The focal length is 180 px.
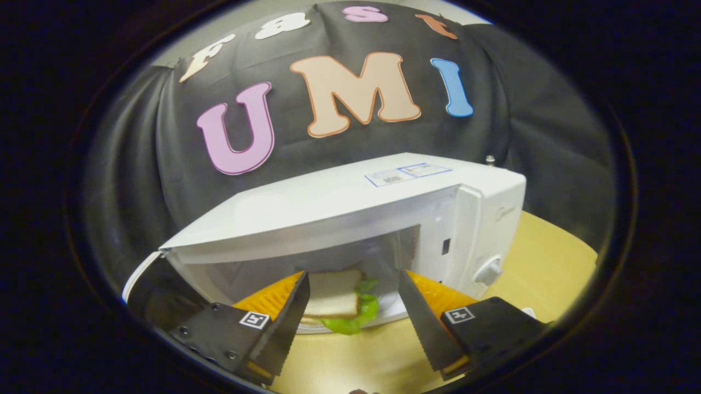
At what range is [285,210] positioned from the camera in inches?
6.18

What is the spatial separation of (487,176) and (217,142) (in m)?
0.640

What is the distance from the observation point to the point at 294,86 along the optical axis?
384 mm

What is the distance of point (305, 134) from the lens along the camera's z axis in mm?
448

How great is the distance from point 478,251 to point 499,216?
4.2 centimetres

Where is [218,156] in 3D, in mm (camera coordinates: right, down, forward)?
(-410, -165, 423)

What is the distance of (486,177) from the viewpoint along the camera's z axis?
5.25 inches

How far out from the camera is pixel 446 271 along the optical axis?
170 mm

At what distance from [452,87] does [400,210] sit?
667mm

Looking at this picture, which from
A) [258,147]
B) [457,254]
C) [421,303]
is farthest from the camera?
[258,147]

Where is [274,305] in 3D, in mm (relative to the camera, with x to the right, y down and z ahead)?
(-46, 72, 83)

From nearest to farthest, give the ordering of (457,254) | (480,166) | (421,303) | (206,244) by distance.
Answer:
(421,303) < (206,244) < (457,254) < (480,166)

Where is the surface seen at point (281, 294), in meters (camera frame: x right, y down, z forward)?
(-0.046, 0.072, 0.100)

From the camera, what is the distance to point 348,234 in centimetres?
12.8

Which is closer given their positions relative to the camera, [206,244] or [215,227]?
[206,244]

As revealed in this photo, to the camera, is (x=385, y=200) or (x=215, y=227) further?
(x=215, y=227)

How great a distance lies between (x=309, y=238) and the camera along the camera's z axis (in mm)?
125

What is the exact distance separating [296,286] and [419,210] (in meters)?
0.116

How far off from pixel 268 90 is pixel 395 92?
383 millimetres

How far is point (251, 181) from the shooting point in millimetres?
473

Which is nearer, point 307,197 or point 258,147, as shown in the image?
point 307,197

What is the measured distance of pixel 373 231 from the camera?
0.130m

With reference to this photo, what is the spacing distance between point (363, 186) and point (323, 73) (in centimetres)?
46.1
